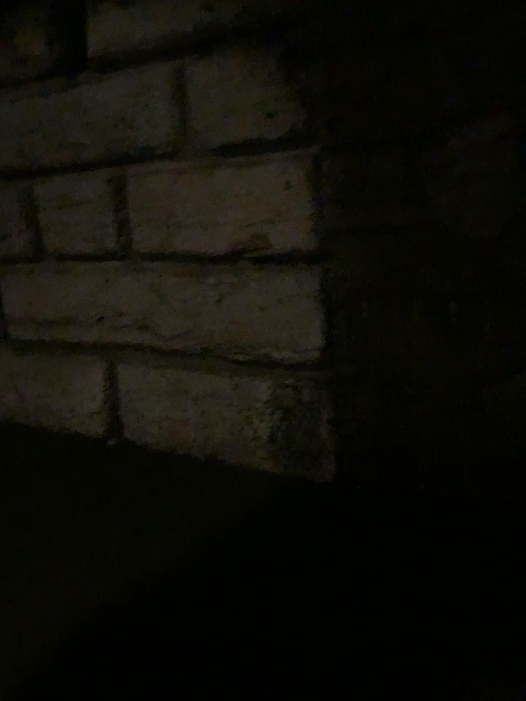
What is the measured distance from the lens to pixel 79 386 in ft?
10.6

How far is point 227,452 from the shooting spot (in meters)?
2.79

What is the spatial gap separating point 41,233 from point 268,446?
166cm

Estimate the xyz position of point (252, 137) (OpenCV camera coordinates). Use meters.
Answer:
(-0.04, -0.84, 2.38)

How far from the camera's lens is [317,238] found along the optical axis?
232cm

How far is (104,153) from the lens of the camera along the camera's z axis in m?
2.78

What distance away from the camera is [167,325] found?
2.84 meters

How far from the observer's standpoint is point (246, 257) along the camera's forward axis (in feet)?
8.27

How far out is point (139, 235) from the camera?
277 cm

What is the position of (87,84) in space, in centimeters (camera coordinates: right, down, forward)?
(-82, -122, 275)

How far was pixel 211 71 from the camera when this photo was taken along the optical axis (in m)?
2.38

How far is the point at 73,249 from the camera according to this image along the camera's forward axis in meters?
3.00

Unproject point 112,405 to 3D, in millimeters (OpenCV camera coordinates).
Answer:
(-802, 335, 3127)

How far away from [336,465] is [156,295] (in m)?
1.17

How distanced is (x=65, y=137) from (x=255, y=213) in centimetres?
112
